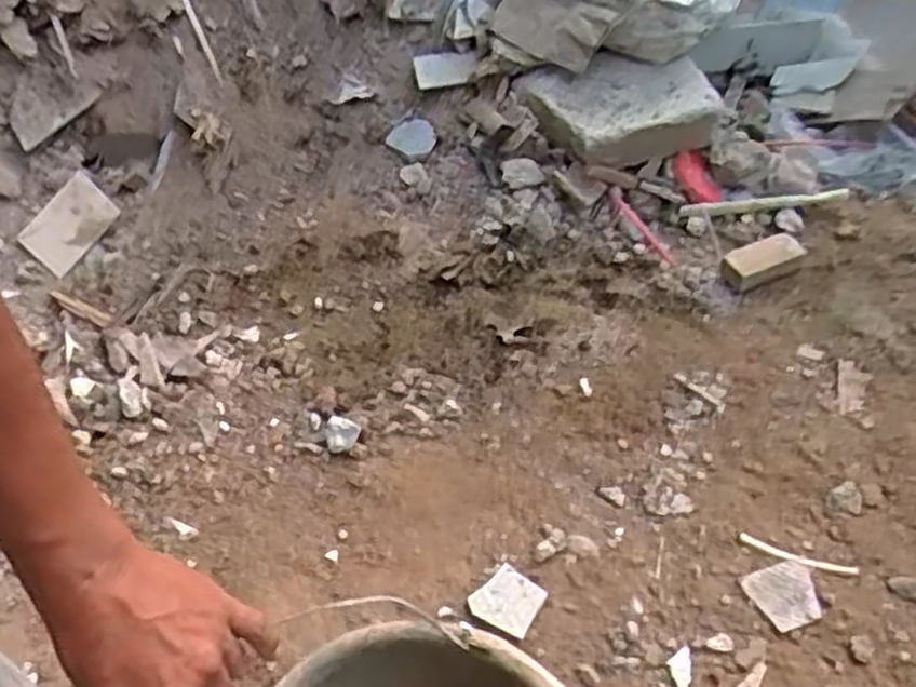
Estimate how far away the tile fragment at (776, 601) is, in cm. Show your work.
Edge pixels: (745, 594), (809, 570)
True span: about 7.3 cm
Span in the image = sqrt((809 - 745)^2 + (594 - 570)^2) = 68 px
Focal length: about 850 px
Depth = focal length * true span / span in the image = 850 * 7.3 / 68 = 91.2 cm
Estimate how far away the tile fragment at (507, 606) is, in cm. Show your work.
Edge pixels: (467, 597), (528, 631)
True span: about 7.2 cm
Span in the image = sqrt((528 - 467)^2 + (631 - 597)^2) = 70 px
Depth = focal length * true span / span in the image = 850 * 7.2 / 70 = 87.4 cm
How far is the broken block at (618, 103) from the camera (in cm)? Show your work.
Edge pixels: (541, 132), (713, 87)
True span: about 27.1 cm
Span in the image = sqrt((713 - 541)^2 + (132 - 87)^2) = 178 px
Depth = focal length * true span / span in the image = 850 * 27.1 / 178 = 129.4 cm
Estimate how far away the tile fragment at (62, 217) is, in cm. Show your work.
Edge pixels: (101, 190), (37, 260)
True span: about 14.2 cm
Span in the image = sqrt((101 - 37)^2 + (260 - 190)^2) = 95 px
Depth = focal length * true span / span in the image = 850 * 14.2 / 95 = 127.1 cm
